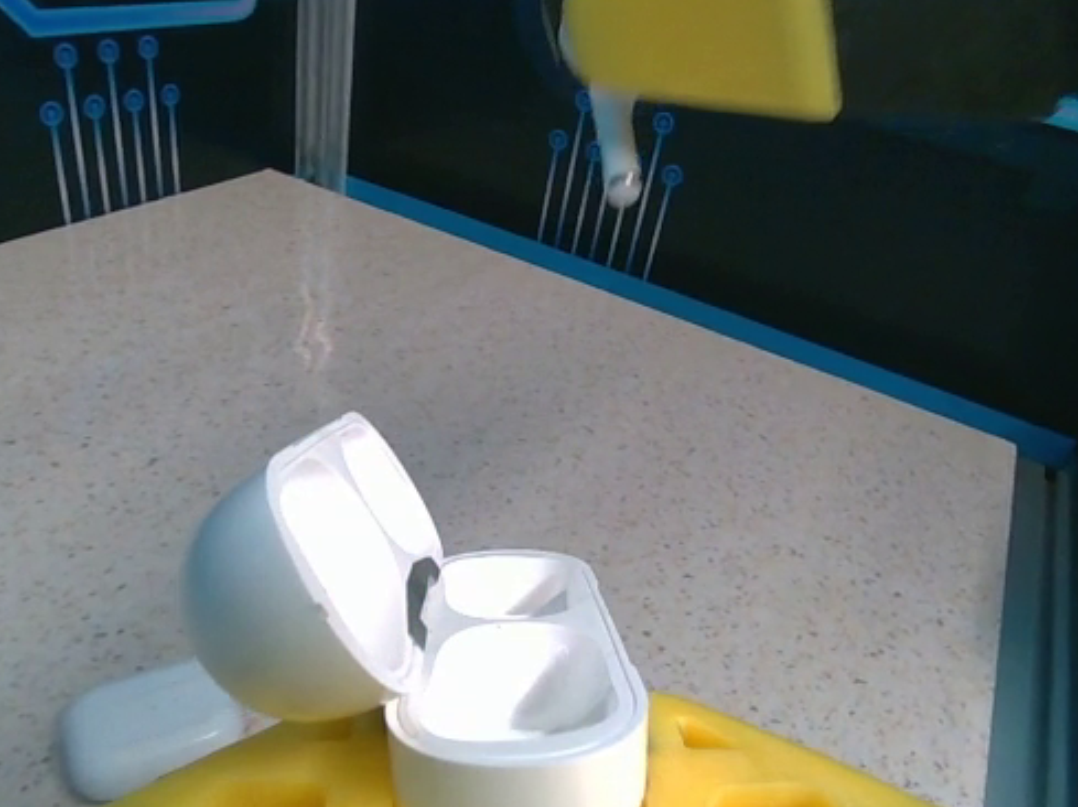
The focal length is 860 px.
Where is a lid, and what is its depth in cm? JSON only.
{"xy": [314, 567], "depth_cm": 6.0}
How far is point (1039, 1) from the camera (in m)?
0.11
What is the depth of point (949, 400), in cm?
67.1
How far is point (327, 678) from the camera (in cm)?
6.2
